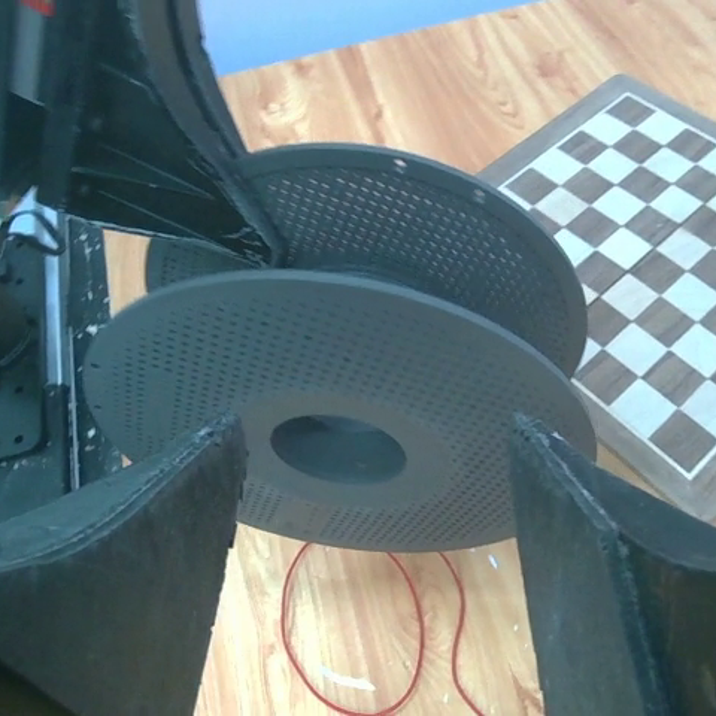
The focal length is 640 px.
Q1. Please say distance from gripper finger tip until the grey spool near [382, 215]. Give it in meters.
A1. 0.110 m

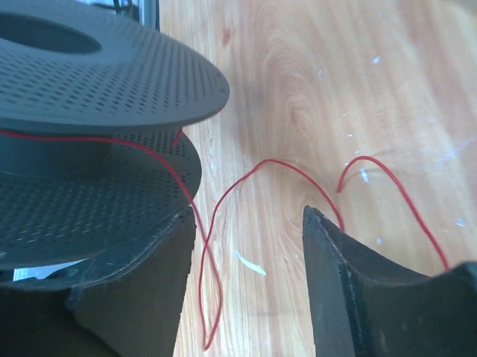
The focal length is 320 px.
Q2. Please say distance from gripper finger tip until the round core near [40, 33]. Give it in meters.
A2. 0.149 m

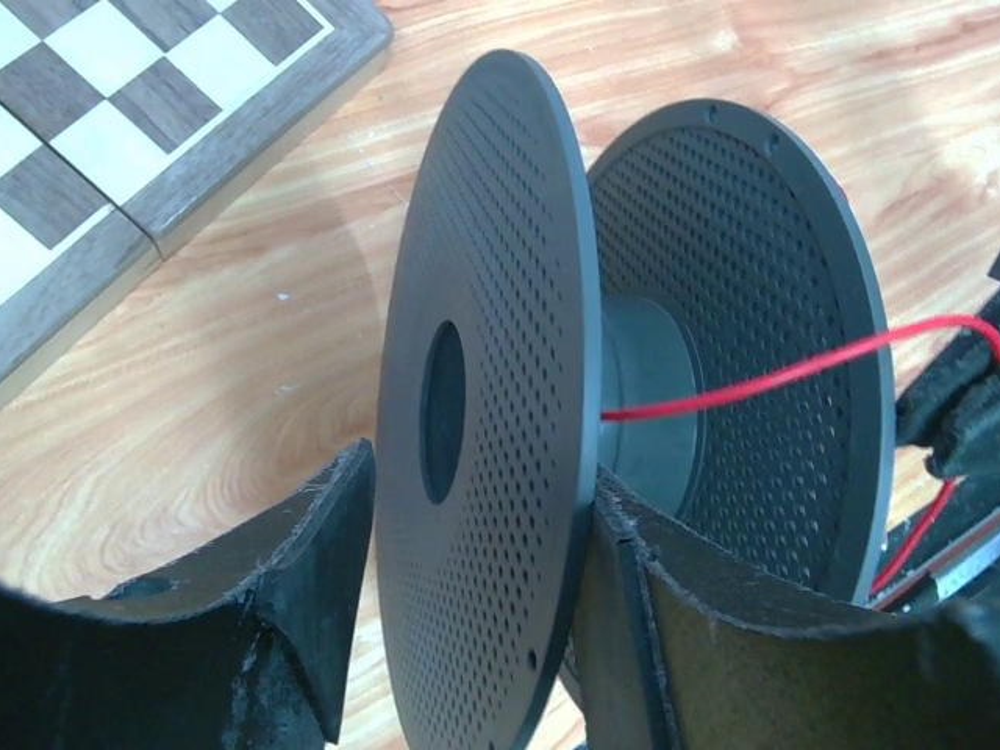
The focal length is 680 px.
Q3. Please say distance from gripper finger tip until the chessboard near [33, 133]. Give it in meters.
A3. 0.217 m

